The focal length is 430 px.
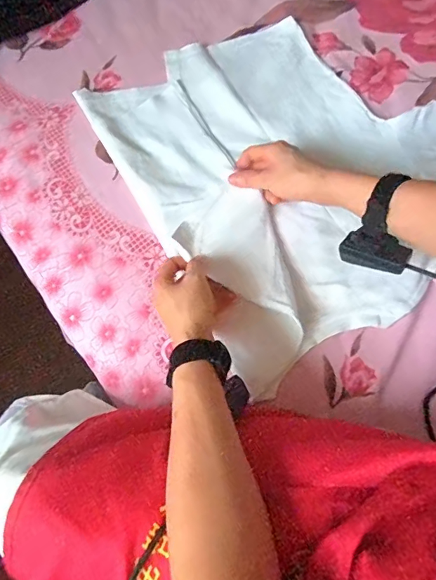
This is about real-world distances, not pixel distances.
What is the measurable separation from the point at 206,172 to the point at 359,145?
23.5cm

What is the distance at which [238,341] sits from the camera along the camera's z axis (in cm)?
52.8

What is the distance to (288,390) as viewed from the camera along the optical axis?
1.714 ft

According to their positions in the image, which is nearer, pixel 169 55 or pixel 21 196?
pixel 21 196

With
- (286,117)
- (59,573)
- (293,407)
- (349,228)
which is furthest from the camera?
(286,117)

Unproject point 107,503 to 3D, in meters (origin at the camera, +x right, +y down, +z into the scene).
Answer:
(-0.093, 0.179, 0.363)

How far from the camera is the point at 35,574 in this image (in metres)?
0.353

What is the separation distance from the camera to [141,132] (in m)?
0.632

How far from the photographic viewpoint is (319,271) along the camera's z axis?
1.872 ft

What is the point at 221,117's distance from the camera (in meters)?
0.638

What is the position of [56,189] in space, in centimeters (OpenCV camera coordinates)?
(-22.8, -14.2, 59.3)

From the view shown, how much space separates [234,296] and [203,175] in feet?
0.575

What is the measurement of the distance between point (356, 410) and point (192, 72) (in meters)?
0.534

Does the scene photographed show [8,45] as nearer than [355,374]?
No

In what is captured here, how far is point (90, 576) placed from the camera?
13.78 inches

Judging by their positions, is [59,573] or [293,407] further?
[293,407]

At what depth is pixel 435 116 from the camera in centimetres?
63.1

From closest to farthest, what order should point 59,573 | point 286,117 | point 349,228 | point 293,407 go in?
point 59,573 < point 293,407 < point 349,228 < point 286,117

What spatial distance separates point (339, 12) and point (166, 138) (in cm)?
38.0

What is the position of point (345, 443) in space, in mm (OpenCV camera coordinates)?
(121, 147, 433)

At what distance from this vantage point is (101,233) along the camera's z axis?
57.1cm

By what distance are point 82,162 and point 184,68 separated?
0.222 m

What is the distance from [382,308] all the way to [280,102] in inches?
13.55
